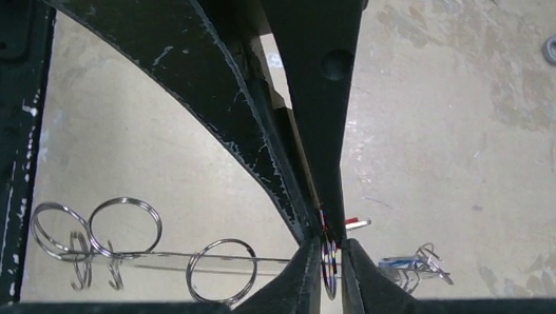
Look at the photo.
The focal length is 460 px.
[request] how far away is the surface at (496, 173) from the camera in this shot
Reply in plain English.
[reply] It's 42.6 cm away.
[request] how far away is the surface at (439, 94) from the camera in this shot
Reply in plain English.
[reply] It's 43.9 cm away.
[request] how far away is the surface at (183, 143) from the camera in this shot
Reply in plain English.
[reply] It's 38.8 cm away.
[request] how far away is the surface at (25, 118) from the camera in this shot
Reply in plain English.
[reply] It's 37.3 cm away.
